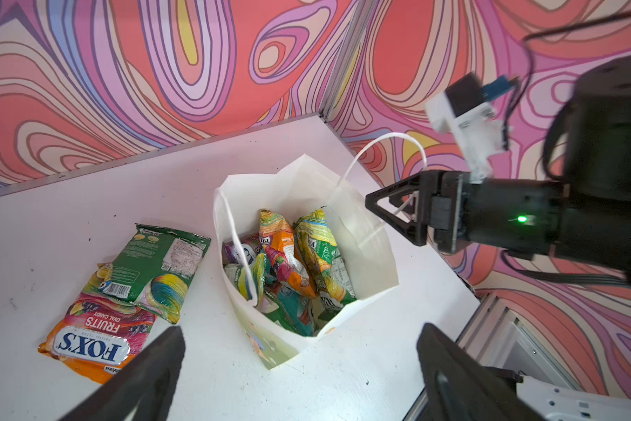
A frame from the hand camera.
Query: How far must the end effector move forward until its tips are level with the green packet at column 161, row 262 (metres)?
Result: around 0.265 metres
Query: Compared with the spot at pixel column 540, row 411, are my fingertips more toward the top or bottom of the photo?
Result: top
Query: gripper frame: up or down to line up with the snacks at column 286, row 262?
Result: down
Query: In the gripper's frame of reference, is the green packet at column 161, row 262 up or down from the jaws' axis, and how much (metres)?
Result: down by 0.175 metres
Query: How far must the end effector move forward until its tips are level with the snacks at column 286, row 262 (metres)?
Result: around 0.207 metres
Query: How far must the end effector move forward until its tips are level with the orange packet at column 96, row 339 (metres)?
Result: around 0.169 metres
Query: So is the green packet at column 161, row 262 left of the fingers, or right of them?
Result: left
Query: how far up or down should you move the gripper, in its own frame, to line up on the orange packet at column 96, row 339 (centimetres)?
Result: down by 22.8 centimetres
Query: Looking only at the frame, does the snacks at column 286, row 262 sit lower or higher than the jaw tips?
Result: higher
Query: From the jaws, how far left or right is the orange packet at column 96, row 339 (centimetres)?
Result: left by 29.0 centimetres
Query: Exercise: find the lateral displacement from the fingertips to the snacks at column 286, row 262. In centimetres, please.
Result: left by 1.2 centimetres
